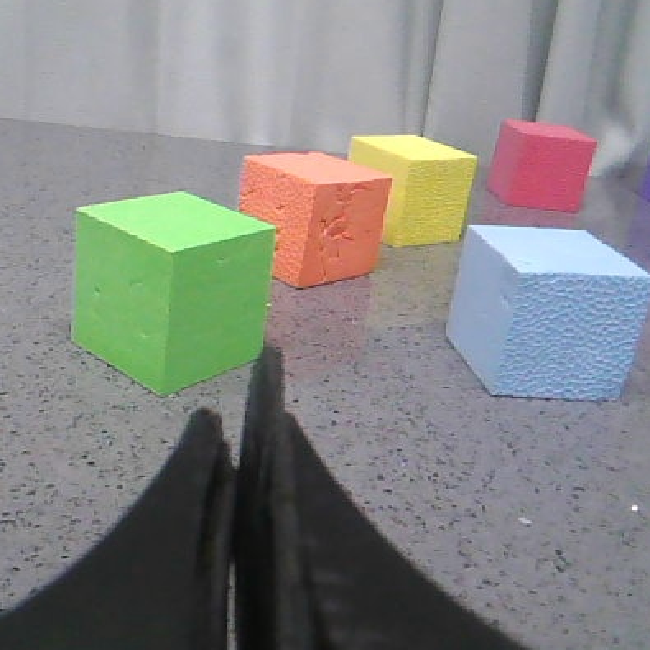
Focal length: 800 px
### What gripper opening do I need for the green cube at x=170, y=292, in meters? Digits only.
0.082

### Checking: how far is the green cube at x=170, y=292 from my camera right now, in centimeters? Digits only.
30.2

